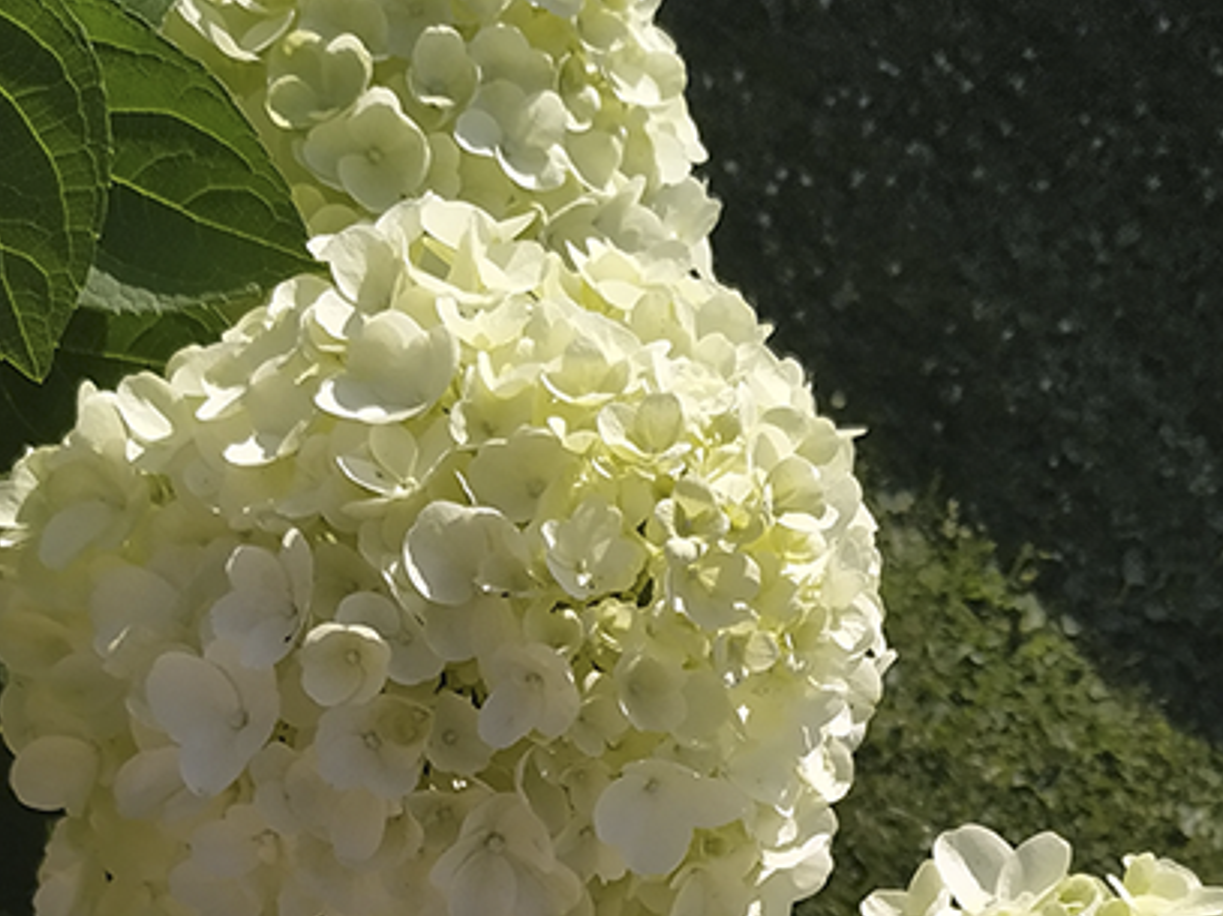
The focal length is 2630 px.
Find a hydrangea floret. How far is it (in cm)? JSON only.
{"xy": [440, 656], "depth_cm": 49.2}
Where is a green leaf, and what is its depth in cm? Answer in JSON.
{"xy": [181, 178], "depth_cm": 53.0}
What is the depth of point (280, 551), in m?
0.498
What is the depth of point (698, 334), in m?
0.543
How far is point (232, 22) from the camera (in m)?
0.596
